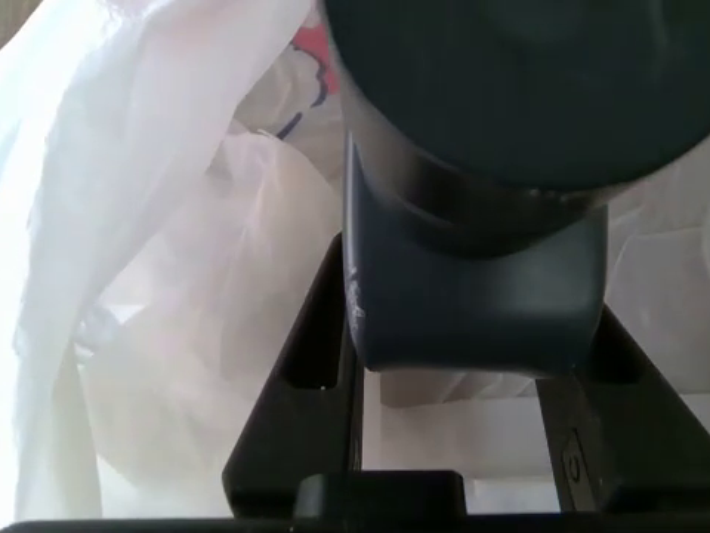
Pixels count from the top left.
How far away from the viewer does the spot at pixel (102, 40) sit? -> Roughly 103 mm from the viewpoint.
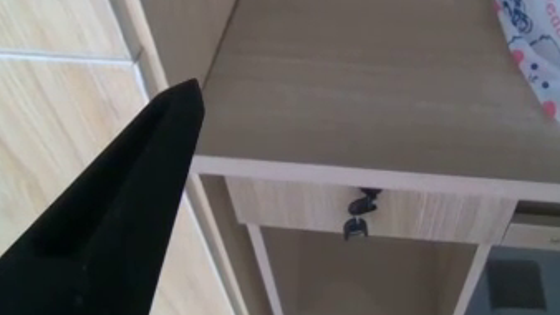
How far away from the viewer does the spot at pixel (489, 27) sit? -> Roughly 555 mm from the viewpoint.
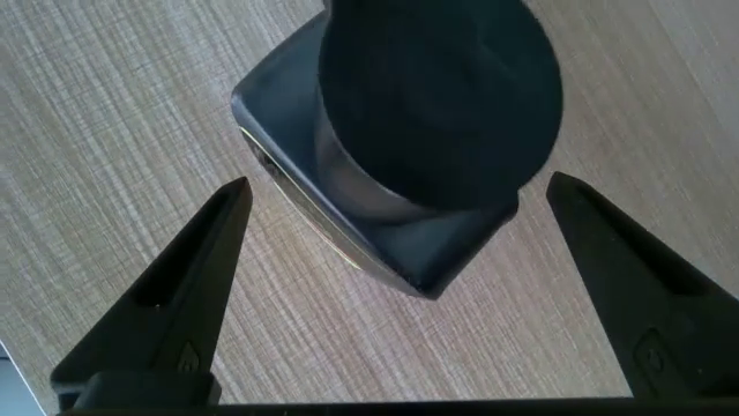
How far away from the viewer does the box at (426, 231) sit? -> Roughly 79 mm from the viewpoint.
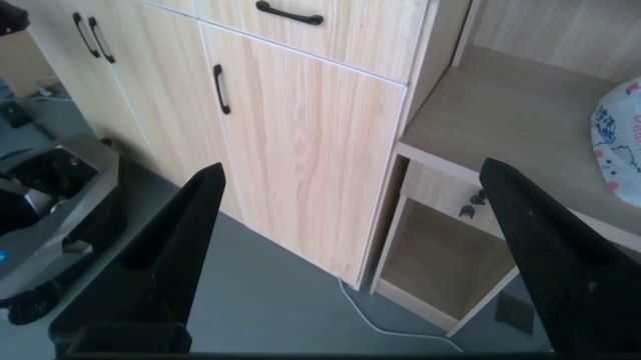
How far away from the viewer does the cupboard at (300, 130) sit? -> Roughly 683 mm from the viewpoint.
